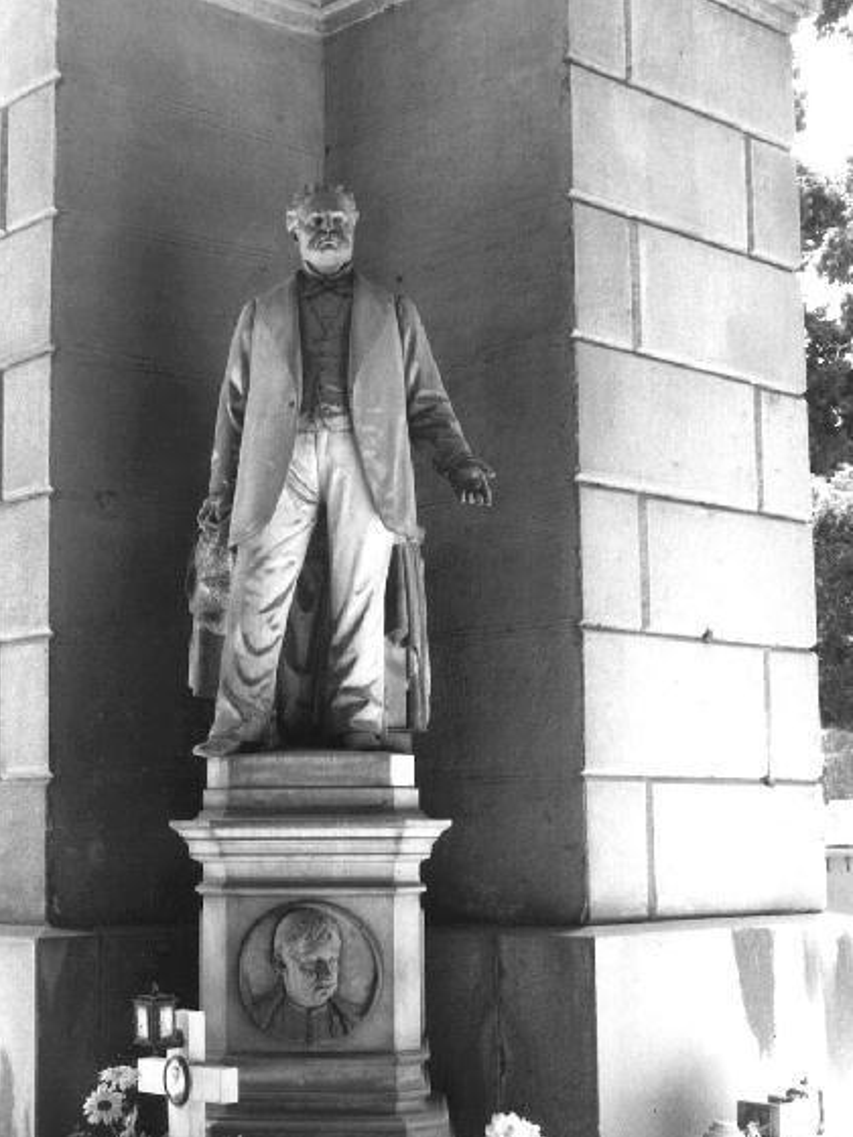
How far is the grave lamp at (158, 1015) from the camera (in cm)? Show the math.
Edge pixels: (154, 984), (154, 1054)
True size ≈ 28.1 cm
Size in the image = 1054 − 984 = 70 px
Focal length ≈ 1890 px
Distance from the camera = focal length × true size / size in the image = 1890 × 28.1 / 70 = 758.7 cm
